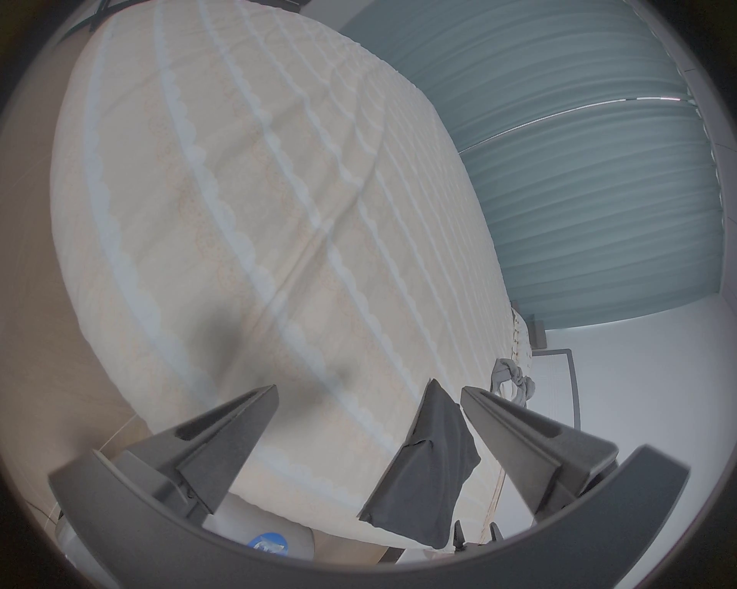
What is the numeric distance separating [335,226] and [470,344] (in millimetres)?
419

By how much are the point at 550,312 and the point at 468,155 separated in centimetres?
149.8

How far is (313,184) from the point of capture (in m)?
0.179

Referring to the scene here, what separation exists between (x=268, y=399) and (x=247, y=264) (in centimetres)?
9.3

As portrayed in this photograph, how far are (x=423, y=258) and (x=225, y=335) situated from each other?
29.0 cm

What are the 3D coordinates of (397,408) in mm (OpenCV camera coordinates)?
(36, 138, 218)

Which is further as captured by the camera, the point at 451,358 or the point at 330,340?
the point at 451,358

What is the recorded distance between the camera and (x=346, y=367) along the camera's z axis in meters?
0.176

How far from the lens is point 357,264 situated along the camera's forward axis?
8.15 inches

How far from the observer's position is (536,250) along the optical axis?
124.5 cm

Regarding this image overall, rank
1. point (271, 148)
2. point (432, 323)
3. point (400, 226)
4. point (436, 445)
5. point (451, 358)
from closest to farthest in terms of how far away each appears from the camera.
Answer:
point (271, 148)
point (436, 445)
point (400, 226)
point (432, 323)
point (451, 358)

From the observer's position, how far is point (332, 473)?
0.464 ft

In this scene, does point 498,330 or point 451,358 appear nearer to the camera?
point 451,358

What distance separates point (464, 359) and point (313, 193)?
422 mm

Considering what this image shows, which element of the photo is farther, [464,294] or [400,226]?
[464,294]

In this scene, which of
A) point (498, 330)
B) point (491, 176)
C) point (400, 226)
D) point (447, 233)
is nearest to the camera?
point (400, 226)

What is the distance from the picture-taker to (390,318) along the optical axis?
0.764ft

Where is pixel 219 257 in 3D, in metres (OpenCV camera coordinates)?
(-0.099, -0.025, 0.113)

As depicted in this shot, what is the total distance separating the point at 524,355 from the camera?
3.307 feet

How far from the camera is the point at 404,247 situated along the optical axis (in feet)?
0.922

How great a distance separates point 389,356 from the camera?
22.1cm

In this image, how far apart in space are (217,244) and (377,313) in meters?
0.164

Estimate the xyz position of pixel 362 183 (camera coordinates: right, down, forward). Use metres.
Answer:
(-0.006, -0.139, 0.229)
